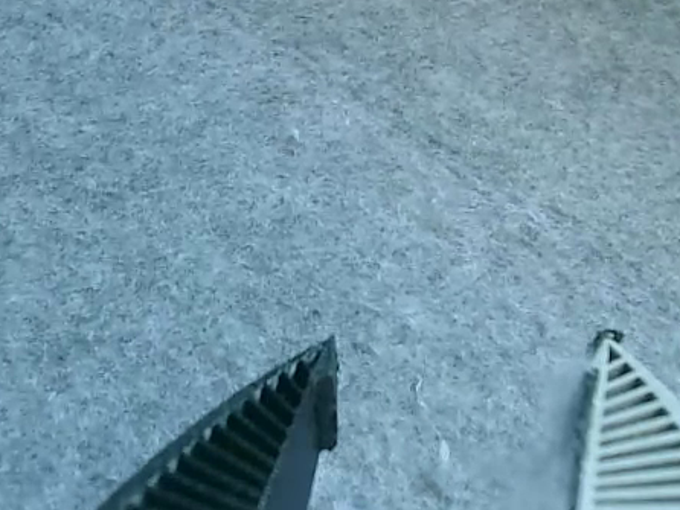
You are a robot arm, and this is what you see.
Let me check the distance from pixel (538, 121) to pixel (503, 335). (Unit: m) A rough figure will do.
about 0.10 metres

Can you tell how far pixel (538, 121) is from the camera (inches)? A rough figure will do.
about 11 inches

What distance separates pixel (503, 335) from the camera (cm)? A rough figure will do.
about 22 centimetres

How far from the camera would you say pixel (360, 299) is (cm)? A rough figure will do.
about 23 centimetres

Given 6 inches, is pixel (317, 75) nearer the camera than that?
no

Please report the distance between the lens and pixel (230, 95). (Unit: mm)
about 270 millimetres

